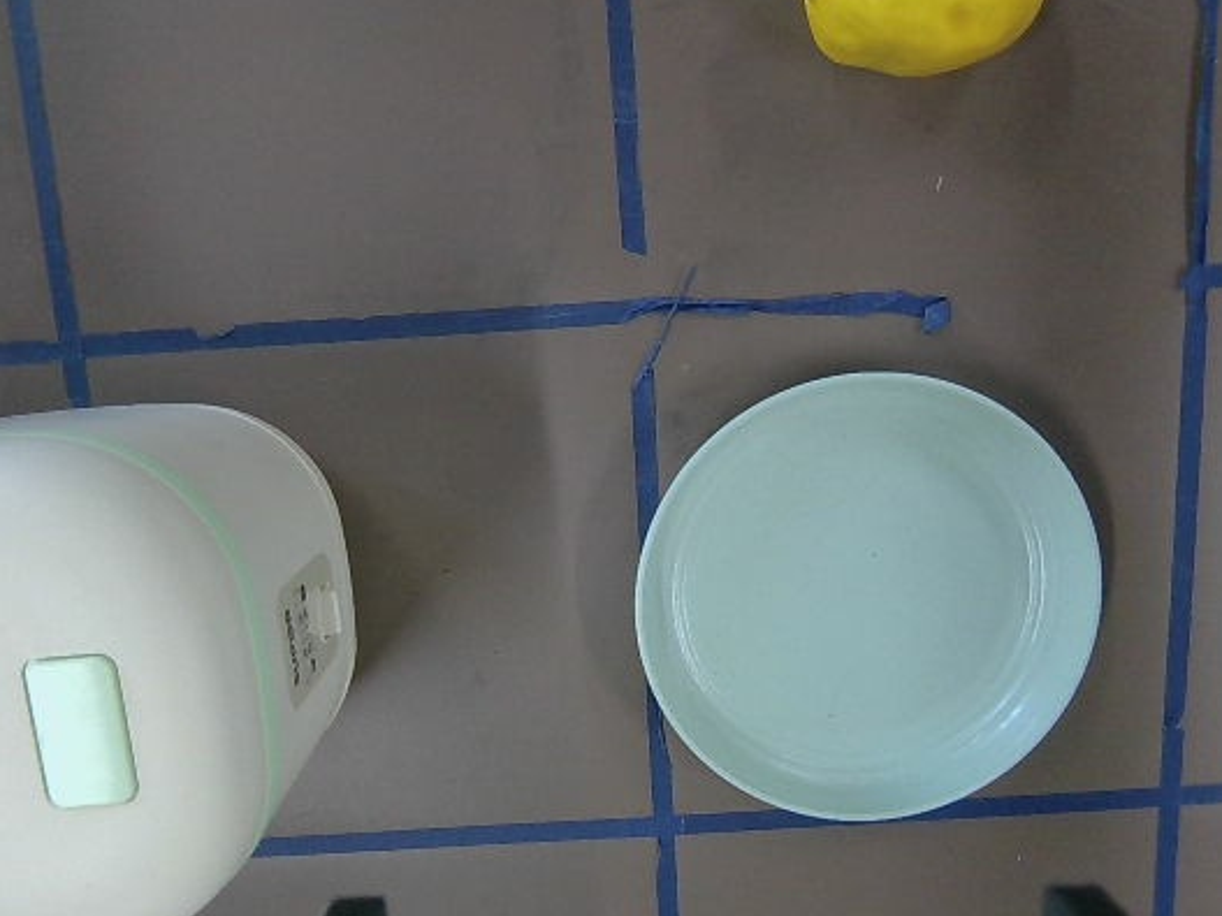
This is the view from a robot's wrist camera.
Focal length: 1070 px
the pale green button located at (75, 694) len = 0.045 m
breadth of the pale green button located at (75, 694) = 0.026 m
